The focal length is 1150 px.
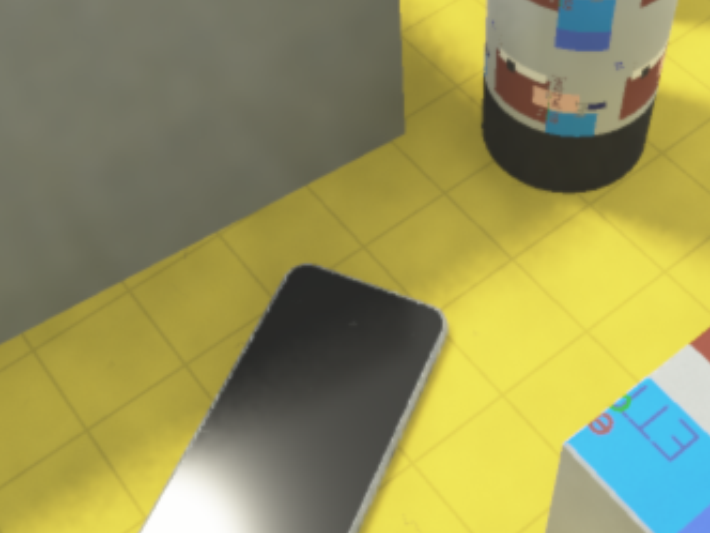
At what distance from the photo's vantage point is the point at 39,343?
19.00 inches

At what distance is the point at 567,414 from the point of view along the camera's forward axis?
450 mm

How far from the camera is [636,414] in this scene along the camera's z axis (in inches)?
9.05

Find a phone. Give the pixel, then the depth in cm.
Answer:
(285, 465), 43.7 cm

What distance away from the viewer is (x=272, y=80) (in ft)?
1.491

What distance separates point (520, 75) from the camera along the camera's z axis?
0.458m

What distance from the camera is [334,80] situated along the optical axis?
47.5cm

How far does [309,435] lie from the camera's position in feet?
1.455

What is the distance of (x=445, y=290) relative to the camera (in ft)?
1.589
